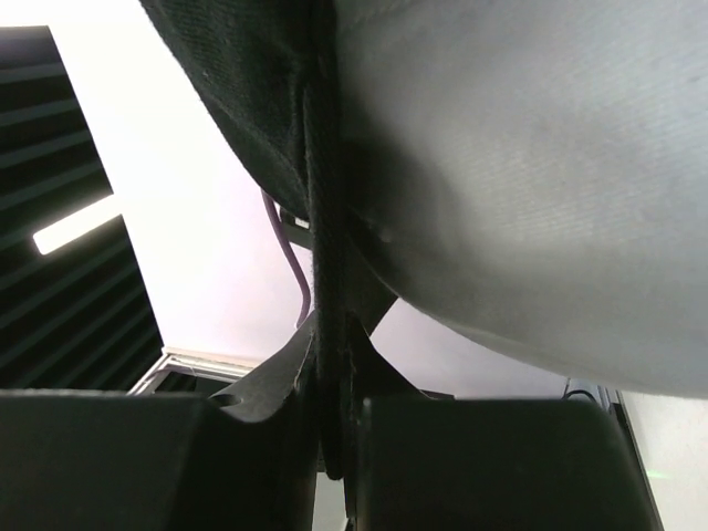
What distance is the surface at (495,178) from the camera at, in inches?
Maybe 3.3 inches.
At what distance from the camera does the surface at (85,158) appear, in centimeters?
It's roughly 216.0 centimeters from the lens.
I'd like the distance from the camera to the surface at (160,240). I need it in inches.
36.9 inches or so.
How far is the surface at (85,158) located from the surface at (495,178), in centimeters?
About 255.5 centimeters.
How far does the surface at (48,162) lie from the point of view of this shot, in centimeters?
The depth is 194.8 centimeters.
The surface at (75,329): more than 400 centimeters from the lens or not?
Nope.
